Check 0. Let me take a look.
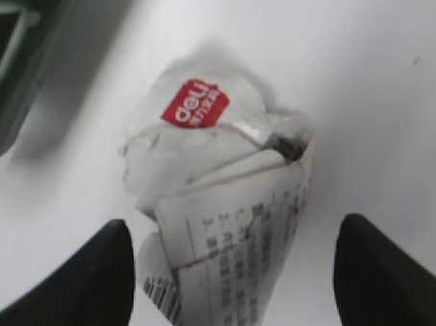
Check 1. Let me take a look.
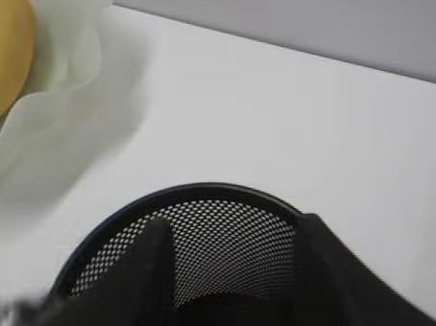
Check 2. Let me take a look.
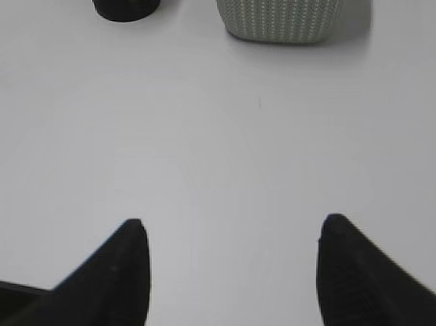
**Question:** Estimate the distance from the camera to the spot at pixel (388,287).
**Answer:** 84 mm

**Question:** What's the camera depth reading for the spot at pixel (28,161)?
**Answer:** 420 mm

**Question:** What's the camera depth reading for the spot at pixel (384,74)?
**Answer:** 464 mm

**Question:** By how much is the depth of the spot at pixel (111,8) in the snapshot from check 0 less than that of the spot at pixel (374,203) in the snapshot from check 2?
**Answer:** 254 mm

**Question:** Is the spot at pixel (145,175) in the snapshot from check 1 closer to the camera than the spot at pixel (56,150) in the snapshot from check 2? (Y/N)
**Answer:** Y

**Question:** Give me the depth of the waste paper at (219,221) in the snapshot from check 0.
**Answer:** 109 mm

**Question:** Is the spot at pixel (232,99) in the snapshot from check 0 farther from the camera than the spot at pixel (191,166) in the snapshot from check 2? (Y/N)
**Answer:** N

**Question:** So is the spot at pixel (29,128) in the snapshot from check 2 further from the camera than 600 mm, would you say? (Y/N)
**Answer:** N

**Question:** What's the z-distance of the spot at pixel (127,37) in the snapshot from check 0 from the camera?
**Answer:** 124 mm

